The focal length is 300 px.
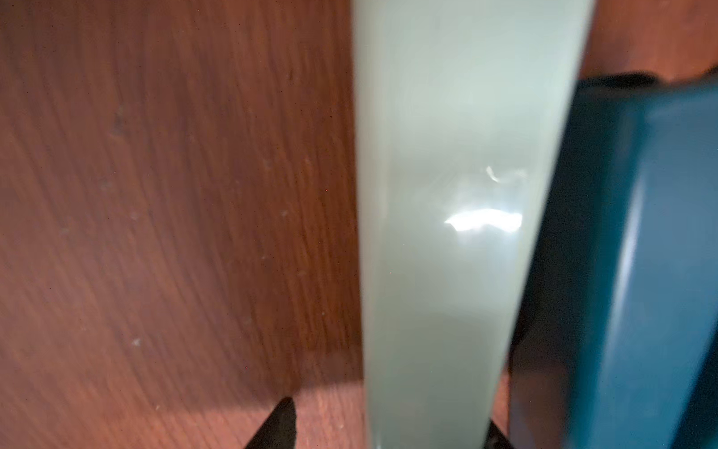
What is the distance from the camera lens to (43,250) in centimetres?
8.1

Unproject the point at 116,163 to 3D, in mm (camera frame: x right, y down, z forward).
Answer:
(-55, -13, 73)

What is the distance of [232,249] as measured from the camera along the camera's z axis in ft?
0.268

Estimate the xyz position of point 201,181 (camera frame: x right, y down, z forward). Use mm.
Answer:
(-37, -9, 75)

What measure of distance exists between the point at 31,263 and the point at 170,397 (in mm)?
51

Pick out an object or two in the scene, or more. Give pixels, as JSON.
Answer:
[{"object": "mint green bar", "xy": [450, 190]}]

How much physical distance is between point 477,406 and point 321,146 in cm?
6.4

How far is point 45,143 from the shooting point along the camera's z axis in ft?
0.235

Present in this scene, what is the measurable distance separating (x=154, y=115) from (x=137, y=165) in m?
0.012

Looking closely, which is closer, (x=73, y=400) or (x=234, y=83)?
(x=234, y=83)

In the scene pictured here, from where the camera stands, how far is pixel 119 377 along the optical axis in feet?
0.317

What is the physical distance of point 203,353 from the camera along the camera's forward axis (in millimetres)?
94

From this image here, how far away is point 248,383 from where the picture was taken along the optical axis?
9.9cm

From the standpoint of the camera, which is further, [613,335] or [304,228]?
[304,228]

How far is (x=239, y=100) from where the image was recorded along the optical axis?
0.225ft

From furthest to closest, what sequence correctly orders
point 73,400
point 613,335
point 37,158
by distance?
1. point 73,400
2. point 37,158
3. point 613,335

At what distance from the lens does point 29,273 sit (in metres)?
0.083

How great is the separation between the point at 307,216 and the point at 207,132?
0.028 meters
